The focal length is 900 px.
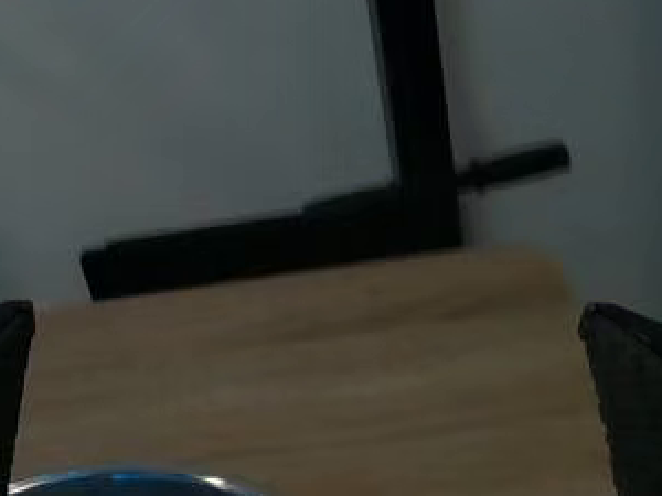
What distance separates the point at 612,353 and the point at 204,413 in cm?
29.0

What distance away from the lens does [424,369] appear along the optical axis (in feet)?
1.24

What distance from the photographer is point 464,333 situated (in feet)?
1.30

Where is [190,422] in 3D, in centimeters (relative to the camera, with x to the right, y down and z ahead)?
(-5.9, 7.2, 37.0)

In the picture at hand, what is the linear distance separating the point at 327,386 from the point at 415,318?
59 mm

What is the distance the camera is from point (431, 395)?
14.31 inches

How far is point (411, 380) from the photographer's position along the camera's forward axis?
37.4cm

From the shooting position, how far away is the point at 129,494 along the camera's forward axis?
0.780 ft

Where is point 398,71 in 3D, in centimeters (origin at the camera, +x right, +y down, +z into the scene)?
(5.5, -14.9, 76.3)

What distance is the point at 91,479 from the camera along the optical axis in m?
0.24

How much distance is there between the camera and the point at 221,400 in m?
0.38

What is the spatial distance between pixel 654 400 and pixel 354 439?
10.19 inches

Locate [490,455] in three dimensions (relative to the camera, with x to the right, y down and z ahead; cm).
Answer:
(5.5, 7.3, 32.7)

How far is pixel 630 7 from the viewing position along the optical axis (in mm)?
865

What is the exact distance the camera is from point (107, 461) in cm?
35.6
